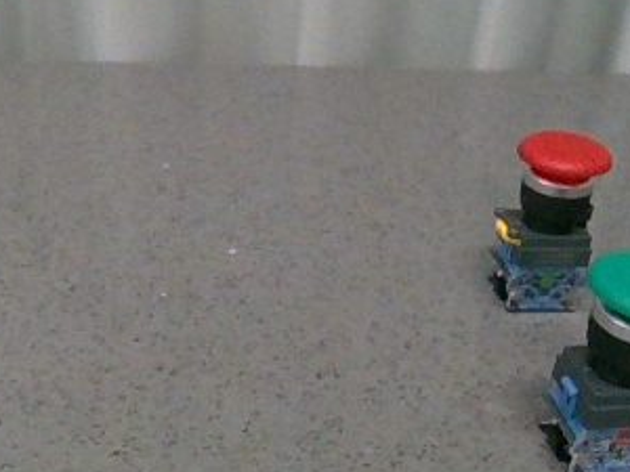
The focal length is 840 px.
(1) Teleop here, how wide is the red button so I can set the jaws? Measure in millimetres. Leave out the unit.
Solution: 36
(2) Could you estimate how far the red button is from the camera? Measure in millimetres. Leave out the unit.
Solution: 347
